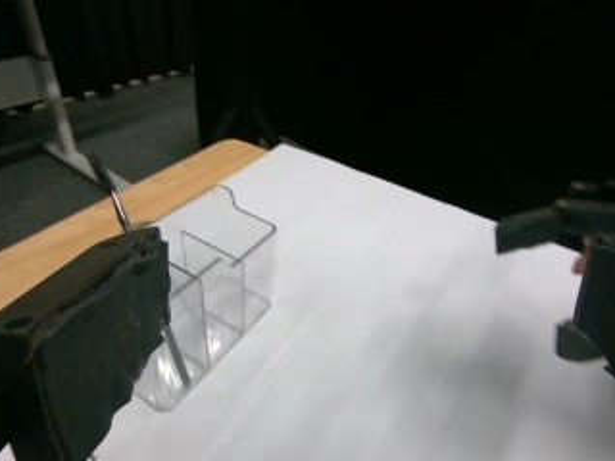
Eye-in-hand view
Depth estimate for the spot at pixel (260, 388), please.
12.2 inches

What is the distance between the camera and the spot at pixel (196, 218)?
12.9 inches

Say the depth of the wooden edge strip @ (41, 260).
16.6 inches

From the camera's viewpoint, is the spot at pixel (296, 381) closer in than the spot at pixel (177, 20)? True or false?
true

